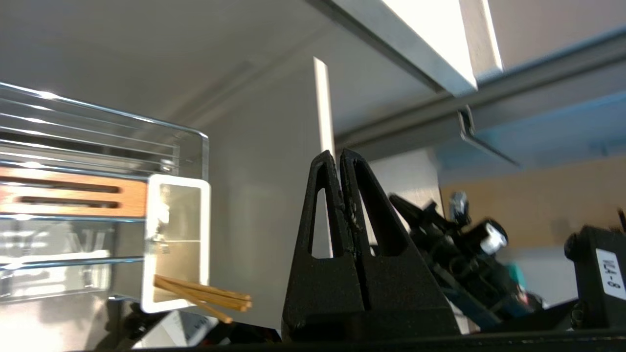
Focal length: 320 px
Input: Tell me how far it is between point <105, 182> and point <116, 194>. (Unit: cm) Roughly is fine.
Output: 2 cm
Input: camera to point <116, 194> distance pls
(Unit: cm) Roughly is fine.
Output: 36 cm
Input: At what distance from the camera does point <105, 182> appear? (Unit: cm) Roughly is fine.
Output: 35 cm
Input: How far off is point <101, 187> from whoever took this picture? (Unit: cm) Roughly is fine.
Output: 35 cm
